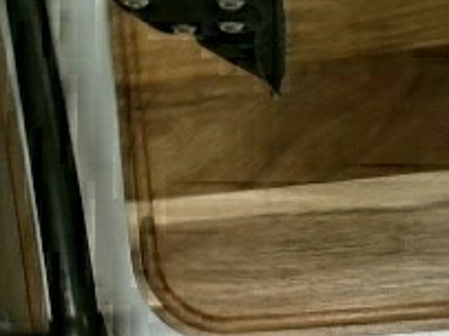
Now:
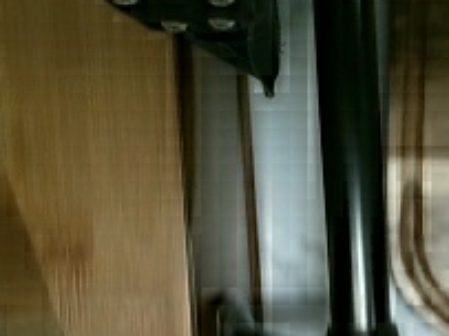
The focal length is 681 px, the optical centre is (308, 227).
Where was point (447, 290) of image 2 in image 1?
[181, 296]
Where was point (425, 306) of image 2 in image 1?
[164, 310]
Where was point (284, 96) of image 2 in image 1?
hidden
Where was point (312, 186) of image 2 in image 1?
hidden
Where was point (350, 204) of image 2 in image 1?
[56, 229]
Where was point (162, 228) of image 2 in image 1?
out of view
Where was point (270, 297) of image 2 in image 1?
hidden
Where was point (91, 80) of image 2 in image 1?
out of view
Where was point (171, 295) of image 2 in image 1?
out of view
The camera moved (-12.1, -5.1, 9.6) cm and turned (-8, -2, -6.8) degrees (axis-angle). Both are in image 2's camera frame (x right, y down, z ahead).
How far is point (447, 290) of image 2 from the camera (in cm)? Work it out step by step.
Same point in image 1: (181, 296)
Lens distortion: small
Corrected for the turn = (181, 296) rotated by (8, 2, 6.8) degrees = (204, 187)
Parallax in x = 204 - 447 = -243 px
Pixels from centre = 204 - 308 = -104 px
Depth = (focal length × move right - pixels from centre × move ahead) / parallax = (681 × (-12.1) - (-104) × 9.6) / (-243) = (-8240.1 - (-998.4)) / (-243) = -7241.7 / (-243) = 29.8 cm
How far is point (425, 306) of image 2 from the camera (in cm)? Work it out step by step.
Same point in image 1: (164, 310)
Lens distortion: small
Corrected for the turn = (164, 310) rotated by (8, 2, 6.8) degrees = (186, 198)
Parallax in x = 186 - 425 = -239 px
Pixels from centre = 186 - 308 = -122 px
Depth = (focal length × move right - pixels from centre × move ahead) / parallax = (681 × (-12.1) - (-122) × 9.6) / (-239) = (-8240.1 - (-1171.2)) / (-239) = -7068.9 / (-239) = 29.6 cm
